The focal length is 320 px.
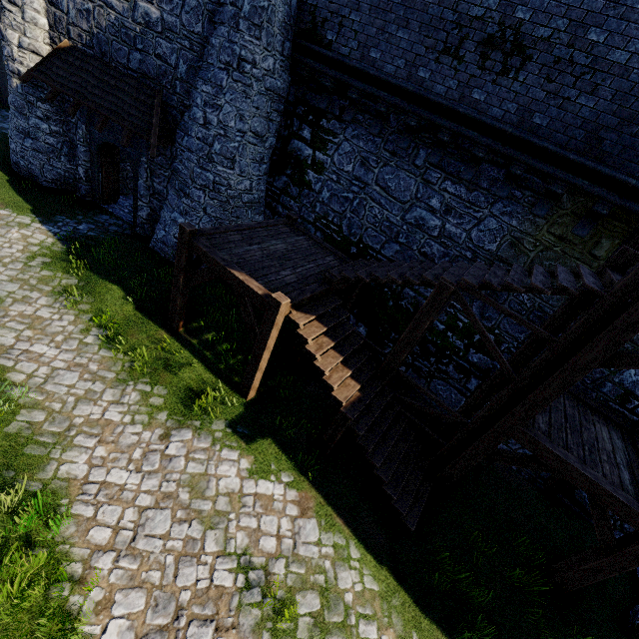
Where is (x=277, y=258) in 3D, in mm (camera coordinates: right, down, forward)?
(-1093, -1581, 8227)

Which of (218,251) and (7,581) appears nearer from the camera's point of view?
(7,581)

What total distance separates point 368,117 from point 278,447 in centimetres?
953

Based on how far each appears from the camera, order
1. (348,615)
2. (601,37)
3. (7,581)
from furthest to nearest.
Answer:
(601,37) → (348,615) → (7,581)

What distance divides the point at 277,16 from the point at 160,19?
377 cm

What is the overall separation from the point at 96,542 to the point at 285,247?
7.22 metres

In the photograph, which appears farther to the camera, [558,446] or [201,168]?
[201,168]

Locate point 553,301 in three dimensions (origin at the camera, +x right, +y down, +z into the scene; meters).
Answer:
(6.15, -0.49, 8.40)

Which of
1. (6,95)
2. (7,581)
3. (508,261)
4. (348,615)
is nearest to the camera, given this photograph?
(7,581)

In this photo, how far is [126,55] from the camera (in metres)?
10.3

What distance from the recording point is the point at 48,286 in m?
9.28

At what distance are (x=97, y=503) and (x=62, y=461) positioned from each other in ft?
3.51

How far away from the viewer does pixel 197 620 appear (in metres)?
4.80

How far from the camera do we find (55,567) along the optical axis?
181 inches

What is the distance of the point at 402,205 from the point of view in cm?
975

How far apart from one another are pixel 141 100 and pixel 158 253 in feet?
15.9

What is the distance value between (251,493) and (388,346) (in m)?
6.94

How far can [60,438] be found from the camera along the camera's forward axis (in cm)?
611

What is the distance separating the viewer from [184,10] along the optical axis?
9008mm

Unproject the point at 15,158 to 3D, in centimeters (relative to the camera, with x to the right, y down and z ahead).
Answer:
(-1256, -666, 1320)

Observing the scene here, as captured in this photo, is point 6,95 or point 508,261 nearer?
point 508,261

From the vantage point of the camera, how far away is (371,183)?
33.0 ft

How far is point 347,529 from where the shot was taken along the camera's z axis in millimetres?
6566
